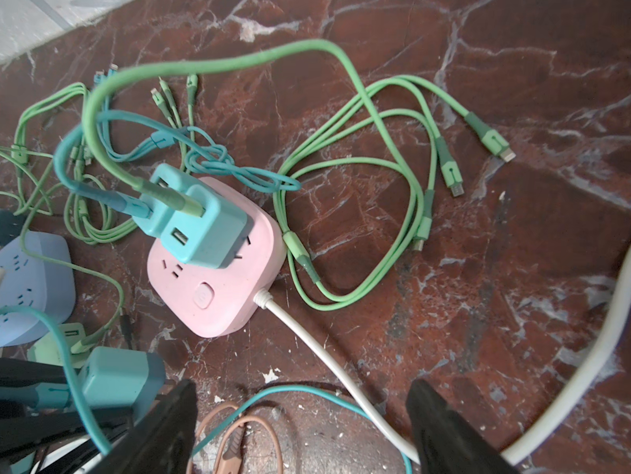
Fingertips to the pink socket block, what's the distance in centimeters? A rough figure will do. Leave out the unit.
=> 12
